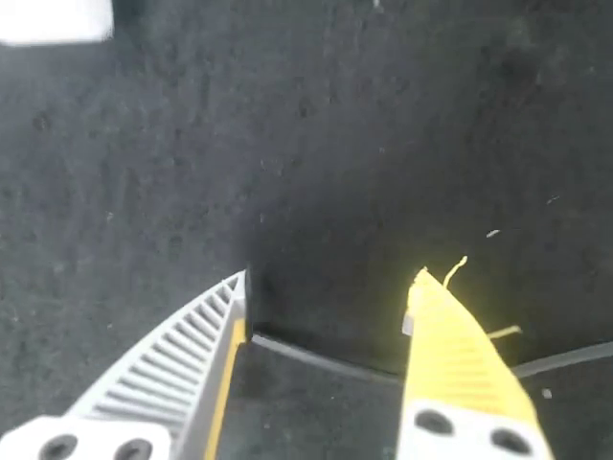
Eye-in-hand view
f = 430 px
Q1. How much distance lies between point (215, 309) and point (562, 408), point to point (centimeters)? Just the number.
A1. 11.7

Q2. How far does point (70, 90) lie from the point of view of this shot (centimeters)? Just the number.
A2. 12.1

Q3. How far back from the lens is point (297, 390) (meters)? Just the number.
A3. 0.139

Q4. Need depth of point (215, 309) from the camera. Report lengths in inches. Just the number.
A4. 4.3

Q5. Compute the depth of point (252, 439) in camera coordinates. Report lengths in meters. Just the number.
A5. 0.142

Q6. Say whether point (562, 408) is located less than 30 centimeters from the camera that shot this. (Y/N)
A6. Y

